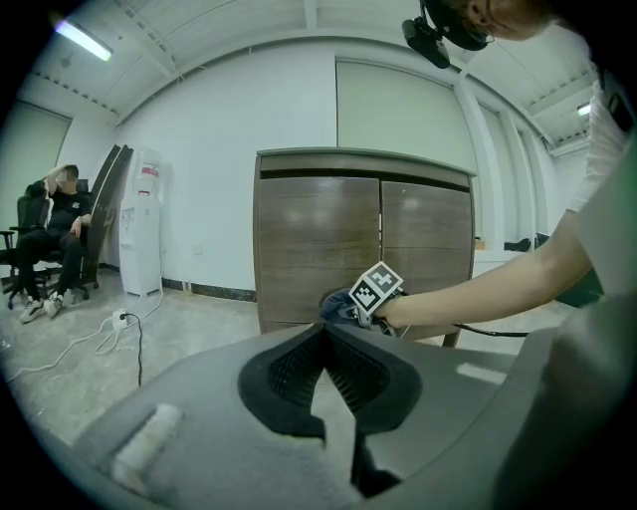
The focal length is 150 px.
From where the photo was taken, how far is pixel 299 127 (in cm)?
88.6

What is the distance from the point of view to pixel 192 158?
36.15 inches

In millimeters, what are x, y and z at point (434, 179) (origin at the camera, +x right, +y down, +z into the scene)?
(376, -236, 388)

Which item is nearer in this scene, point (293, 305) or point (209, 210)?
point (293, 305)

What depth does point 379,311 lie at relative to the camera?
29.6 centimetres

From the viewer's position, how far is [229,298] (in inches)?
39.12

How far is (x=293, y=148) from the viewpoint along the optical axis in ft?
1.27

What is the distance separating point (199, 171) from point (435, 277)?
63.21 inches

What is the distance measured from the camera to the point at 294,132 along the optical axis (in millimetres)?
891

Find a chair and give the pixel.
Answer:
[32,209]

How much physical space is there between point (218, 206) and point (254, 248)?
820 mm

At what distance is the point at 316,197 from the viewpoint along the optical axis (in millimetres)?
411

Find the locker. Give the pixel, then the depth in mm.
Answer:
(363, 244), 418 mm

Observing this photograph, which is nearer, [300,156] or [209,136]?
[300,156]

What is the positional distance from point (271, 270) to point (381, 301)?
1.021 ft

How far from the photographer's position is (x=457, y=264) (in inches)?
15.84

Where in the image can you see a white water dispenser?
[142, 224]

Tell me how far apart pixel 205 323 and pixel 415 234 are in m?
1.06

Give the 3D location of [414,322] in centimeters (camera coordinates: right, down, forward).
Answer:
(19.2, 14.1, 25.4)

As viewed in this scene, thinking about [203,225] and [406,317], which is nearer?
[406,317]
